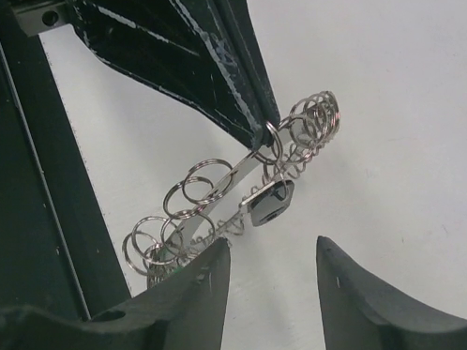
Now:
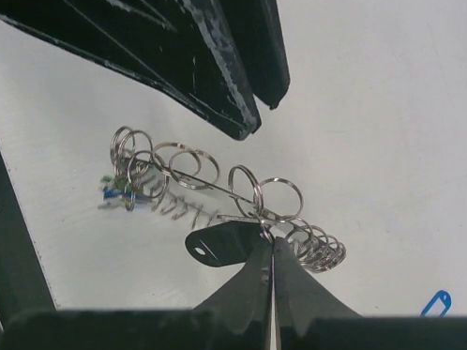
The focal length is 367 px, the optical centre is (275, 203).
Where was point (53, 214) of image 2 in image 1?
[141, 247]
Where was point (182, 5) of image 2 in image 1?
moved
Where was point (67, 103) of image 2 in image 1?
[147, 152]
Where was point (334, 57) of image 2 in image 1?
[383, 70]
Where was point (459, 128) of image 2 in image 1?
out of view
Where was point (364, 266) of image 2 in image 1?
[463, 274]
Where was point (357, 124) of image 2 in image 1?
[422, 127]
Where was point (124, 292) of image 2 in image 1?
hidden
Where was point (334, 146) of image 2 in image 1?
[400, 152]
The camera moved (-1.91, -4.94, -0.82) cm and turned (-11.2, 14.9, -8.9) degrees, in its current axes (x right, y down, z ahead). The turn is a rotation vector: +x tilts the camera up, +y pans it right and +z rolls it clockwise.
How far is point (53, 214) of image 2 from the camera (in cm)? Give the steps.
Same point in image 1: (141, 247)
Lens distortion: small
With the camera's turn undone = (141, 247) rotated by (11.2, -14.9, 8.9) degrees = (18, 143)
Disparity in y = 143 - 214 = -71 px
Pixels from centre = 143 - 203 = -60 px
Depth = (focal length * move down - pixels from centre * move ahead) / disparity = (367 * (-4.94) - (-60) * (-0.82)) / (-71) = (-1812.98 - 49.2) / (-71) = -1862.18 / (-71) = 26.2 cm
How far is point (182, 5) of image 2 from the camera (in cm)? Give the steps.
Same point in image 1: it moved, so can't triangulate
Depth ~ 8.6 cm
